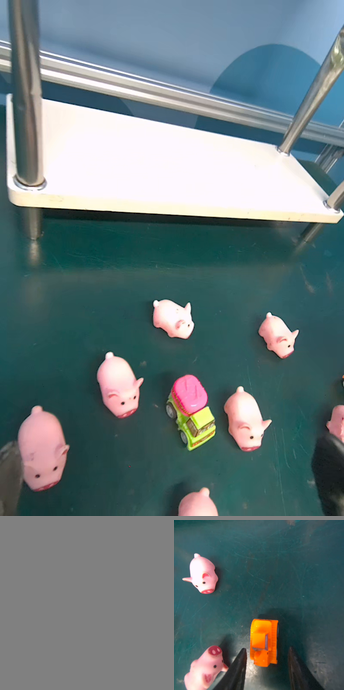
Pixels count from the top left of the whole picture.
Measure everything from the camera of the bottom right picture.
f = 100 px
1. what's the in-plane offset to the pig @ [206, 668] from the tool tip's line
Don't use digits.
Left two inches, down one inch
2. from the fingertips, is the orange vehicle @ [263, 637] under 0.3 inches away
Nope
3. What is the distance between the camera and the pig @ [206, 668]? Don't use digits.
Four inches
